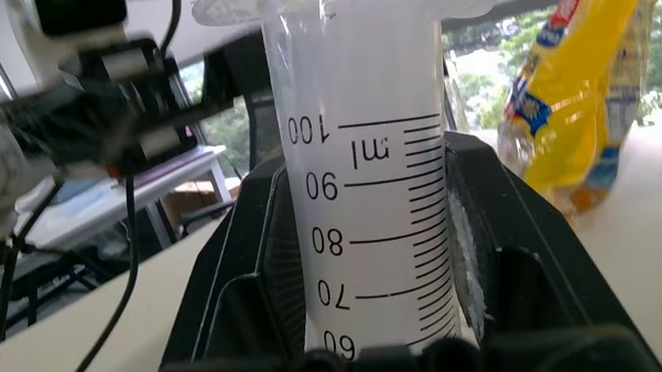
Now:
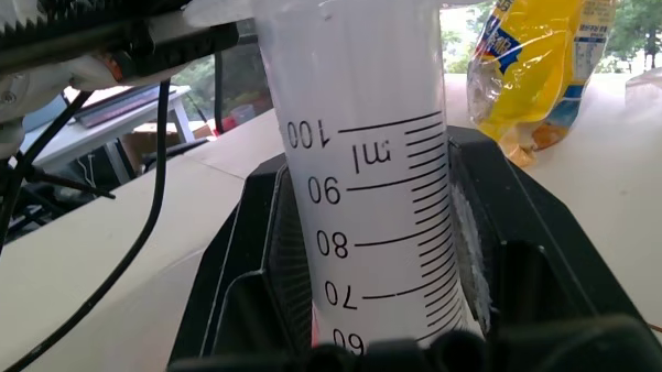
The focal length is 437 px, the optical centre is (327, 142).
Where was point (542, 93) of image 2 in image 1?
[576, 155]
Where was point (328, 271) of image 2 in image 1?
moved
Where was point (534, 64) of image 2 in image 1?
[565, 126]
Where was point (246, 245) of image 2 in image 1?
on the gripper
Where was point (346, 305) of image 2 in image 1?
moved
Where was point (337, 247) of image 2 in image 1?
moved
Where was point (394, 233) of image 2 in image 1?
moved
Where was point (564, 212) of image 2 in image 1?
on the gripper
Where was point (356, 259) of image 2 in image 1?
moved
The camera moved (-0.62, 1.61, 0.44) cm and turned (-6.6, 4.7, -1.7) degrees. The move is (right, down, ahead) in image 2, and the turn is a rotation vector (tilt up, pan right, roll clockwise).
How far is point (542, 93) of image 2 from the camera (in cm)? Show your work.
Same point in image 1: (576, 155)
Lens distortion: small
With the camera's turn undone = (576, 155) rotated by (6.6, -4.7, 1.7) degrees = (531, 112)
Shift in y = 112 - 93 = 19 px
Pixels from centre = 112 - 142 = -30 px
Depth = (focal length * move down - pixels from centre * move ahead) / shift = (437 * 1.61 - (-30) * 0.44) / 19 = (703.57 - (-13.2)) / 19 = 716.77 / 19 = 37.7 cm
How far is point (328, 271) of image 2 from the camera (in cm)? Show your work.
Same point in image 1: it moved, so can't triangulate
Depth ≈ 8.1 cm
